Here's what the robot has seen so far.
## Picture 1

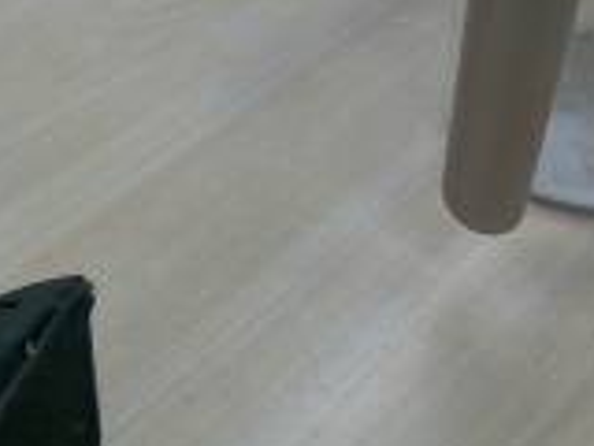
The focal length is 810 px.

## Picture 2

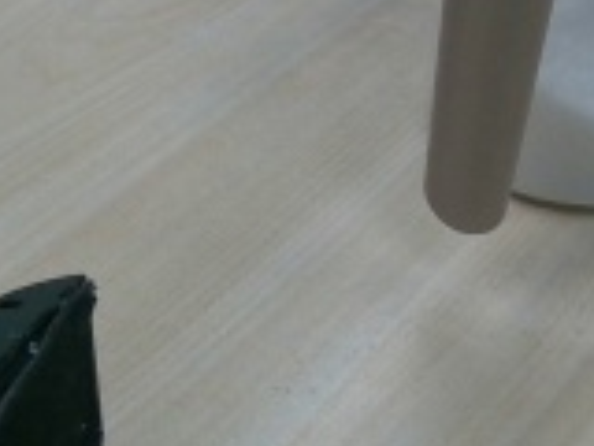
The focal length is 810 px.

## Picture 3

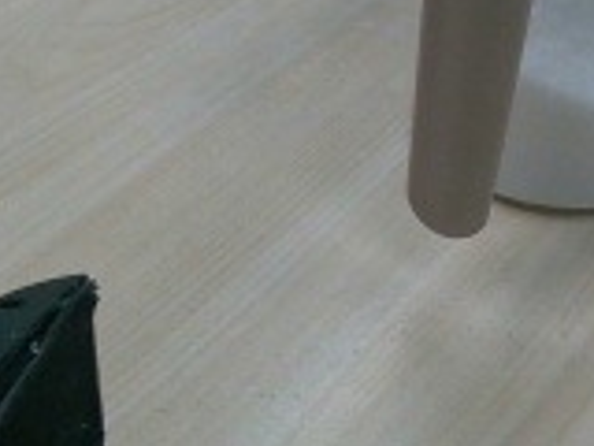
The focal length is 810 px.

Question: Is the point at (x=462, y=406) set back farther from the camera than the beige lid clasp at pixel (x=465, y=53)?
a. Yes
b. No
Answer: a.

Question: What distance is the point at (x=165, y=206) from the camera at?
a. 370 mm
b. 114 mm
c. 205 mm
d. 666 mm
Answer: c.

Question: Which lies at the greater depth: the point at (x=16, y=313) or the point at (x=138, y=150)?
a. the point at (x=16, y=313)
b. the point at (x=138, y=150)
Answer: b.

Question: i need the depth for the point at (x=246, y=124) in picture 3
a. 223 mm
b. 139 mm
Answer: a.

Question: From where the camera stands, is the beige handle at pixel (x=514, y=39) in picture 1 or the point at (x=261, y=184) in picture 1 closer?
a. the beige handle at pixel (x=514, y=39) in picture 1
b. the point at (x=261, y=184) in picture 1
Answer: a.

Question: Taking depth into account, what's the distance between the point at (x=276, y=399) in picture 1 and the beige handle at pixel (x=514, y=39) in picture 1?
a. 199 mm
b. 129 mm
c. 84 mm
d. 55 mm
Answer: c.

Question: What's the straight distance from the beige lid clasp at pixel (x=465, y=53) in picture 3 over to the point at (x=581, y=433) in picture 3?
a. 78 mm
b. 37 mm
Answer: a.

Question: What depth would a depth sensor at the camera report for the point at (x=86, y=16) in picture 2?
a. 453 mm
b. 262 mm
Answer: b.

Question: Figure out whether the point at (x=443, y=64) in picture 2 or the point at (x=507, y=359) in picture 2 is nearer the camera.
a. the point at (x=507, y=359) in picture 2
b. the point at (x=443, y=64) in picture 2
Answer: b.

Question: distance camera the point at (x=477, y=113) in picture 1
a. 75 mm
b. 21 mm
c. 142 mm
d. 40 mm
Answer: c.

